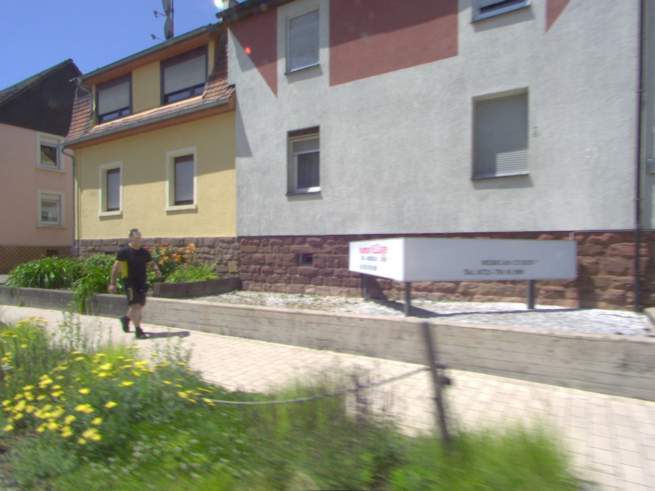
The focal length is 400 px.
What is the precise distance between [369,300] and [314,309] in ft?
4.90

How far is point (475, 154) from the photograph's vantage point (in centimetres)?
754

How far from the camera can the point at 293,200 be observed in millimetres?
9562

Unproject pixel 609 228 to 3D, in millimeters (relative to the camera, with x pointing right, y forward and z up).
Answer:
(4452, 6212, 249)

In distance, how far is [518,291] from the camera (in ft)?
22.7

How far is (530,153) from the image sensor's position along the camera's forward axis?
6.87 meters

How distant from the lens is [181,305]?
7432mm

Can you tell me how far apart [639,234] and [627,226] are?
0.25 m

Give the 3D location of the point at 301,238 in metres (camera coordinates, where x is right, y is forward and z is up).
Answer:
(-0.62, 9.47, 0.16)

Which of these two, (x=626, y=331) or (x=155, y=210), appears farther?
(x=155, y=210)

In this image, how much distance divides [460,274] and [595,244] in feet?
7.92

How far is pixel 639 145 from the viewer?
5934mm

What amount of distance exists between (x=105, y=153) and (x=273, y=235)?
803 cm

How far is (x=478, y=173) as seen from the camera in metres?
7.51

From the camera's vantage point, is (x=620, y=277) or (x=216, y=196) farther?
(x=216, y=196)

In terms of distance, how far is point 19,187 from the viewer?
20.4 metres

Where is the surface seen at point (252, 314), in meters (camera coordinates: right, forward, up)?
(-1.20, 6.49, -1.08)

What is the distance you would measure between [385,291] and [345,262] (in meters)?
1.11

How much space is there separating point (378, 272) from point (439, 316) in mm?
1322

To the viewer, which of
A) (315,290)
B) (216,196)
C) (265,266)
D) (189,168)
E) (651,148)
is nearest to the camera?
(651,148)

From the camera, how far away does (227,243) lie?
1078 centimetres

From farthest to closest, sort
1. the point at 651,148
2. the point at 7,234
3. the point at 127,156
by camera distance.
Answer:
the point at 7,234
the point at 127,156
the point at 651,148
